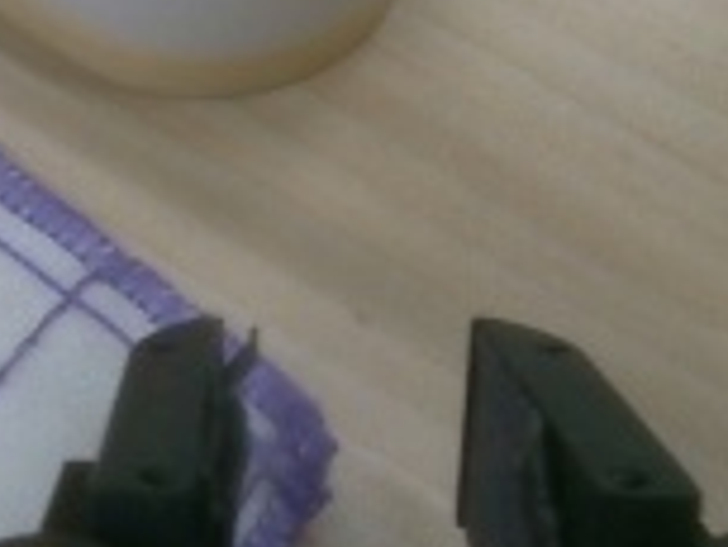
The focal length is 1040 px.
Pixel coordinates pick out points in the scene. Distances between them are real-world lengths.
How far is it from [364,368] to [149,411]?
6.0 centimetres

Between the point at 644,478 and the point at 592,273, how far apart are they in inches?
3.04

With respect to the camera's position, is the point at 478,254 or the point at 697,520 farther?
the point at 478,254

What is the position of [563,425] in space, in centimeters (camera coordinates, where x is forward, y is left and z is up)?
(8.2, -1.5, -1.2)

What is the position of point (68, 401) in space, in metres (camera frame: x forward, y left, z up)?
(0.133, 0.039, -0.017)

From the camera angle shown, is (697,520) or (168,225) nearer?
(697,520)

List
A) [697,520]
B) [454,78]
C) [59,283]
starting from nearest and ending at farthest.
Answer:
[697,520]
[59,283]
[454,78]

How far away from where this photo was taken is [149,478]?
0.240 feet

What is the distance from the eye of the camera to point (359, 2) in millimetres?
154

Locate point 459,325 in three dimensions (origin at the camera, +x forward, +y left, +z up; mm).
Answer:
(144, -13, -7)

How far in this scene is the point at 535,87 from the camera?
0.164 metres

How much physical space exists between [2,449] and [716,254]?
0.337ft

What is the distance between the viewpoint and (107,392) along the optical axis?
0.134 meters

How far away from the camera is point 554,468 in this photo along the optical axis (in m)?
0.082

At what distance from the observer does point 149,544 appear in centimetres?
7.0

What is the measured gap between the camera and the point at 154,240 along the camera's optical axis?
0.478ft

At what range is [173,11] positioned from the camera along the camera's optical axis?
0.140m

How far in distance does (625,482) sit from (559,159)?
8.9 cm

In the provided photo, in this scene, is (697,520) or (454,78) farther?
(454,78)

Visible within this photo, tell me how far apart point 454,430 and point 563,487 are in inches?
2.28

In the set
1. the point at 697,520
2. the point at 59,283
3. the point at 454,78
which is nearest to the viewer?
the point at 697,520

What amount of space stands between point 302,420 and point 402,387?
0.047 feet

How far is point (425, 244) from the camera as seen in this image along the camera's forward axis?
150 mm
